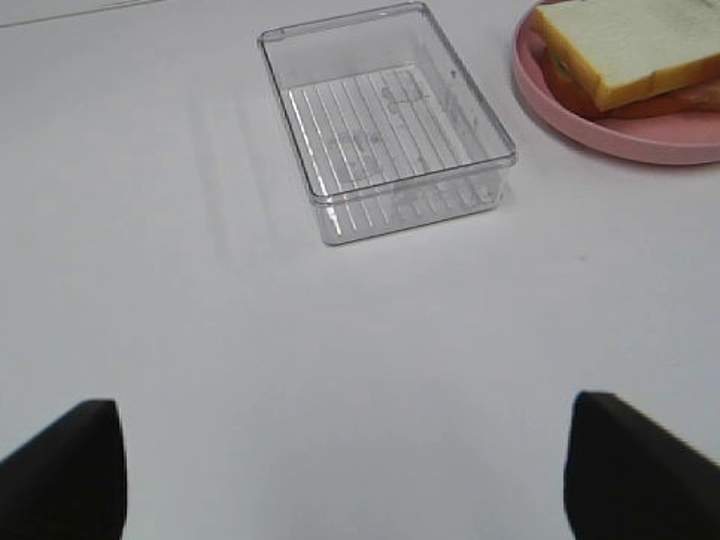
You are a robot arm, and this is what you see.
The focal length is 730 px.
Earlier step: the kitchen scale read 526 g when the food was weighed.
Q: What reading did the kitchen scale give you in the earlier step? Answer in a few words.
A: It read 526 g.
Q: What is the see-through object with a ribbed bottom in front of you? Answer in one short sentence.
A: It is an empty clear plastic container.
Q: nearer the camera? the surface at (166, 406) or the surface at (711, 33)
Reply in plain English.
A: Of the surface at (166, 406) and the surface at (711, 33), the lower depth value goes to the surface at (166, 406).
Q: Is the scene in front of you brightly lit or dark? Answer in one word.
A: Bright
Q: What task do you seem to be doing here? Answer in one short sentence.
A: I seem to be moving food between a plate and a container on a table.
